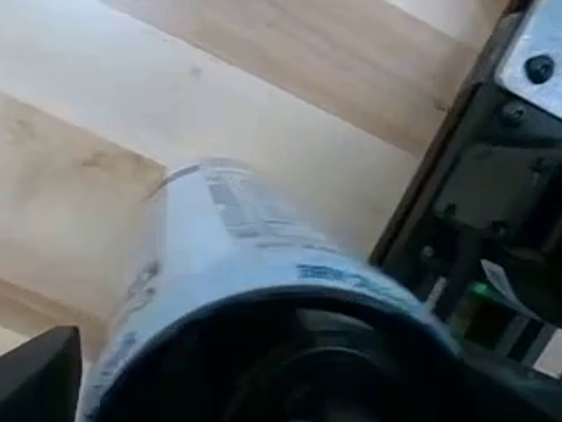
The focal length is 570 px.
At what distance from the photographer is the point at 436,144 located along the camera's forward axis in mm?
229

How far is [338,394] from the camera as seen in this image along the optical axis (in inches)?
2.97

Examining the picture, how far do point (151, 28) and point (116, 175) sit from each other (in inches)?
2.15

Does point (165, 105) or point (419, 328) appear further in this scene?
point (165, 105)

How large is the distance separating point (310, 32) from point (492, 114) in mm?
69

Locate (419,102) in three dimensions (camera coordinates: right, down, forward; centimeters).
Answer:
(5.0, -4.0, 22.8)

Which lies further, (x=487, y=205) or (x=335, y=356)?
(x=487, y=205)

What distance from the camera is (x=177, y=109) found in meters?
0.211

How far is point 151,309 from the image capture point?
0.075 meters

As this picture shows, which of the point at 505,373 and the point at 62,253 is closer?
the point at 505,373

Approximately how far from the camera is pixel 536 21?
0.204 meters

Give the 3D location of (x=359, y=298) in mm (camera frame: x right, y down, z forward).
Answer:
(10, 11, 75)

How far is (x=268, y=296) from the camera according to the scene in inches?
2.82

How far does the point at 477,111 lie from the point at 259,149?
7.6 centimetres

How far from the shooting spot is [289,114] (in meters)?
0.220

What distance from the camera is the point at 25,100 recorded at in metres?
0.200

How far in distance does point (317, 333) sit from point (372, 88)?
0.163m

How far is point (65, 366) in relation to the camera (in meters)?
0.088

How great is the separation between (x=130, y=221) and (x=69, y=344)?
12.9 centimetres

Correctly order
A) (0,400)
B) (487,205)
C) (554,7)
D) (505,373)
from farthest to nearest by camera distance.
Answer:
1. (554,7)
2. (487,205)
3. (505,373)
4. (0,400)

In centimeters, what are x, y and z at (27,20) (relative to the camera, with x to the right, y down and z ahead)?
(-9.0, -6.8, 19.5)

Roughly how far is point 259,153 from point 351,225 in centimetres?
4.7

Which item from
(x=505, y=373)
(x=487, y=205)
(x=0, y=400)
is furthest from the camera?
(x=487, y=205)
